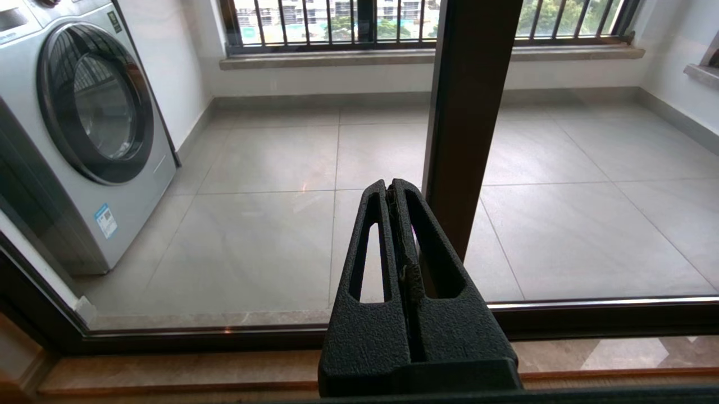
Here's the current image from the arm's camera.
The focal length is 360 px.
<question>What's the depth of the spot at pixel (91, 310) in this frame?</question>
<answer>42.5 inches</answer>
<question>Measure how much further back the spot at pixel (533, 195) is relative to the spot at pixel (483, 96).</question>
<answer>35.0 inches</answer>
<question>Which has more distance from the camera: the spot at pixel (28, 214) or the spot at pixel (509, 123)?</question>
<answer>the spot at pixel (509, 123)</answer>
